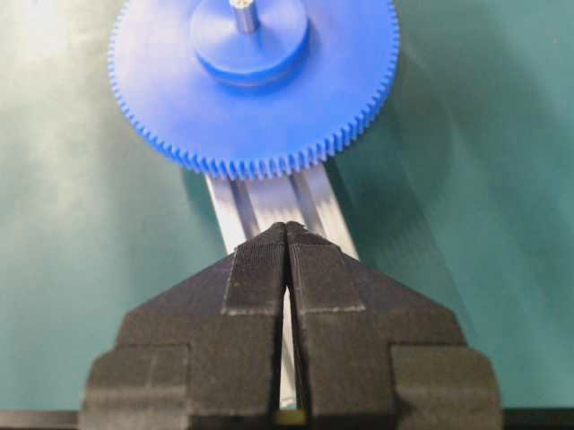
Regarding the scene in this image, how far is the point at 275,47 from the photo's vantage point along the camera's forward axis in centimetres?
28.2

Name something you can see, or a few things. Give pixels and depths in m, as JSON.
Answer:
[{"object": "gear", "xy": [260, 99], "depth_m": 0.284}]

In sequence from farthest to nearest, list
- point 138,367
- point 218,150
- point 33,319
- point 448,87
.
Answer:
point 448,87 > point 33,319 > point 218,150 > point 138,367

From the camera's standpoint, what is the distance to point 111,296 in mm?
306

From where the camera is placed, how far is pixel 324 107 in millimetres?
279

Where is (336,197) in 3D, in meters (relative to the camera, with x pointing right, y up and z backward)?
(0.029, 0.014, -0.315)

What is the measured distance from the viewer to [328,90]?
0.926 feet

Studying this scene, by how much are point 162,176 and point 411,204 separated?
13.9 centimetres

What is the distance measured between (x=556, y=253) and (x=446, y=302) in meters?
0.06

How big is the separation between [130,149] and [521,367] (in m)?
0.24

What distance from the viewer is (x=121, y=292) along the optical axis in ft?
1.00

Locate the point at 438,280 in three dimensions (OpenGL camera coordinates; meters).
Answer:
(0.077, -0.029, -0.291)

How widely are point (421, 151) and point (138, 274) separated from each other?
16.8 centimetres

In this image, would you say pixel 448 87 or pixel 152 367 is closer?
pixel 152 367

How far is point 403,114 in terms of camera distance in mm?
332

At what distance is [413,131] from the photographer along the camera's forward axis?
0.33 m

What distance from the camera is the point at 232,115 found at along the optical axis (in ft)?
0.92

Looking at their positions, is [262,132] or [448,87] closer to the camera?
[262,132]
